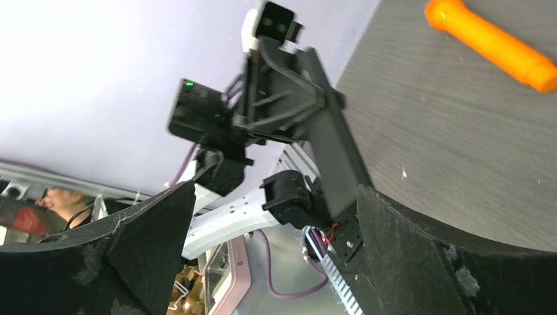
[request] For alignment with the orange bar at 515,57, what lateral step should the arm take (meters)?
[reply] 0.271 meters to the right
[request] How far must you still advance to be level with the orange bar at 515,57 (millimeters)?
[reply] 213 millimeters
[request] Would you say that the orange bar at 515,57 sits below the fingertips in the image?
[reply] no
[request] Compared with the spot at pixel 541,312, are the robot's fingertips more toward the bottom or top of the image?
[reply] top
